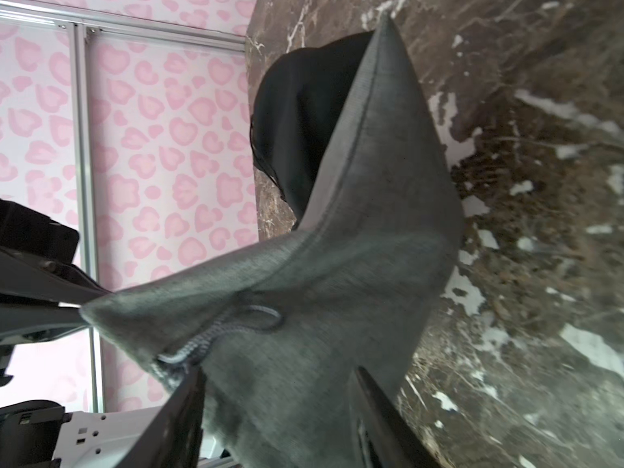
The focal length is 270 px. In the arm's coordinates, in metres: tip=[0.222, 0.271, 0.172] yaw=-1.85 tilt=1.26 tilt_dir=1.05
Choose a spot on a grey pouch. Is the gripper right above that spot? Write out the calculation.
Grey pouch: pixel (352, 277)
Where the gripper would land: (565, 307)
Gap right in the picture ≈ -0.024 m
Gap up in the picture ≈ 0.020 m
Picture right, in the arm's axes = (cos(yaw), sin(yaw)) = (cos(-1.85), sin(-1.85)) = (-0.276, -0.961)
Picture up, in the arm's axes = (-sin(yaw), cos(yaw)) = (0.961, -0.276)
Move = gap right × picture right + gap up × picture up = -0.024 × (-0.276, -0.961) + 0.020 × (0.961, -0.276) = (0.026, 0.018) m
Target = tip + move = (0.222, 0.271) + (0.026, 0.018) = (0.248, 0.289) m
Length of the move = √(0.026² + 0.018²) = 0.032 m
Lined up (within 0.02 m)? 0.032 ≥ 0.02, so no
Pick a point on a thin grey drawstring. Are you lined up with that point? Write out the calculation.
Thin grey drawstring: pixel (192, 353)
Where the gripper would land: (565, 307)
Gap right in the picture ≈ -0.034 m
Gap up in the picture ≈ -0.009 m
Picture right, in the arm's axes = (cos(yaw), sin(yaw)) = (cos(-1.85), sin(-1.85)) = (-0.276, -0.961)
Picture up, in the arm's axes = (-sin(yaw), cos(yaw)) = (0.961, -0.276)
Move = gap right × picture right + gap up × picture up = -0.034 × (-0.276, -0.961) + (-0.009) × (0.961, -0.276) = (0.001, 0.035) m
Target = tip + move = (0.222, 0.271) + (0.001, 0.035) = (0.223, 0.306) m
Length of the move = √(0.001² + 0.035²) = 0.035 m
Lined up (within 0.02 m)? 0.035 ≥ 0.02, so no
